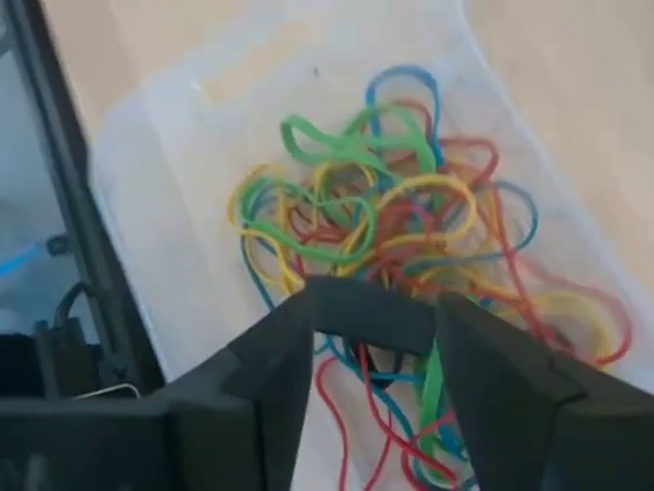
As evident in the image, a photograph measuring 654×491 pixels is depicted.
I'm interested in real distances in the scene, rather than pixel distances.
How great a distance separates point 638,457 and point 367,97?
184 mm

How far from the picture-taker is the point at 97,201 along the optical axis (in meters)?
0.257

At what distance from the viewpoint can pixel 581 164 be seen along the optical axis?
181 millimetres

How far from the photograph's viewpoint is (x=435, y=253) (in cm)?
16.9

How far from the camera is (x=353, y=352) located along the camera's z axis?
0.581ft

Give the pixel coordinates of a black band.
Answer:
(369, 310)

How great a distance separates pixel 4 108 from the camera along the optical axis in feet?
4.391

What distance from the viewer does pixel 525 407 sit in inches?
2.62

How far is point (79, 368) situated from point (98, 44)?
7.50 inches

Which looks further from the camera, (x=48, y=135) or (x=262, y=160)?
(x=48, y=135)

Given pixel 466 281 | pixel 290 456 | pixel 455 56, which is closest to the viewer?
pixel 290 456

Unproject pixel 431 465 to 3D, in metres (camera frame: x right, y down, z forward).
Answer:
(0.039, 0.083, 0.165)

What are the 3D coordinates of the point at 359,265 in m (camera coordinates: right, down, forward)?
(0.012, 0.008, 0.172)

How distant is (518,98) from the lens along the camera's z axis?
191mm

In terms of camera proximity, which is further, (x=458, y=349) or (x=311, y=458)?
(x=311, y=458)

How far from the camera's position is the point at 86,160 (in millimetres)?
263

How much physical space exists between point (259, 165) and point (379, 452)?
0.479 ft

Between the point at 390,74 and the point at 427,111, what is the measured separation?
2.7 cm
